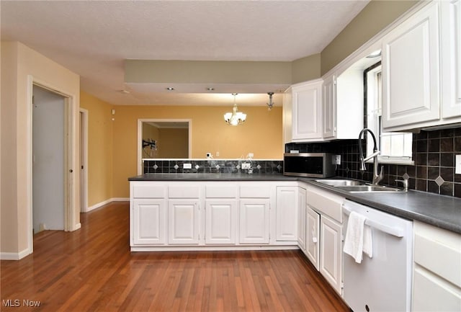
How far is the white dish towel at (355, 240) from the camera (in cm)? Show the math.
Edges: (363, 215), (355, 262)
Actual span ≈ 30.9 cm
Span in pixels = √((363 − 355)² + (262 − 215)²) = 48 px
Focal length ≈ 240 px
Distance = focal length × actual span ÷ span in pixels = 240 × 30.9 ÷ 48 = 154.5 cm
